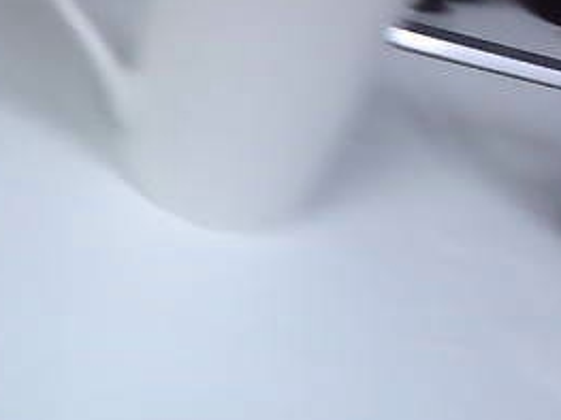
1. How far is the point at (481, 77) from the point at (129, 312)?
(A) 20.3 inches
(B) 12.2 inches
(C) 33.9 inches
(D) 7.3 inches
(B) 12.2 inches
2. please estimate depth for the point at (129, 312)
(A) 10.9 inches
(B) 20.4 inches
(A) 10.9 inches
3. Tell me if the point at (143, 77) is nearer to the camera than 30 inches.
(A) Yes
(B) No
(A) Yes
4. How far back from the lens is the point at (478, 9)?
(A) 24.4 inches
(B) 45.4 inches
(A) 24.4 inches
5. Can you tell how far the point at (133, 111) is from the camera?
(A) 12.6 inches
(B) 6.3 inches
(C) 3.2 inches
(A) 12.6 inches
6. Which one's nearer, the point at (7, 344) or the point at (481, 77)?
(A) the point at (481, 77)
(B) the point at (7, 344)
(B) the point at (7, 344)
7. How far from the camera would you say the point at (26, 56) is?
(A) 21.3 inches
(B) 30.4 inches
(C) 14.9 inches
(C) 14.9 inches
